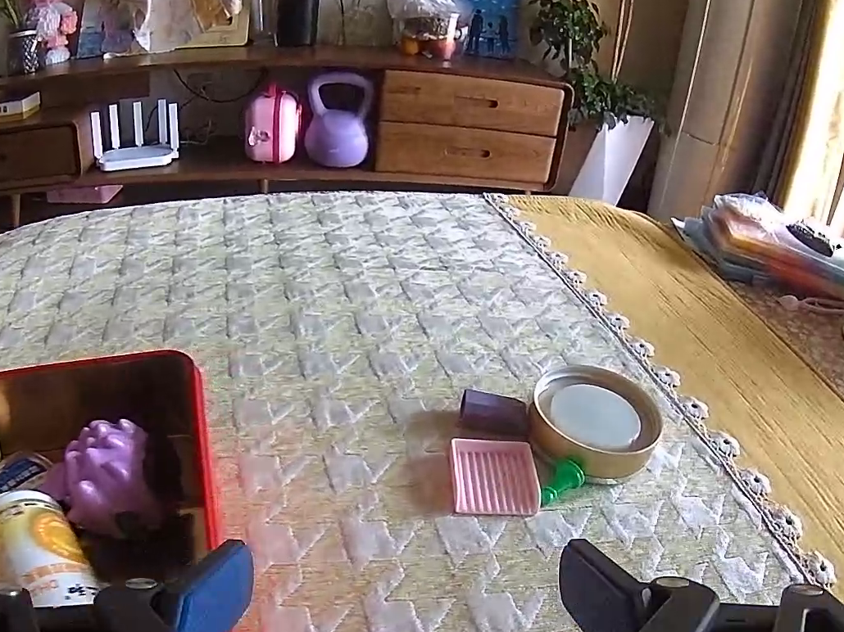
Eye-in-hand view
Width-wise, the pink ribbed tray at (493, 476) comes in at 1.7 inches.
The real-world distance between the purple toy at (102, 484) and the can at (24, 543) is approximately 1.7 inches.
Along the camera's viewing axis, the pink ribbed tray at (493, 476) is 12.1 inches out.
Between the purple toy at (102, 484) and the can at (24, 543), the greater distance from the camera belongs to the purple toy.
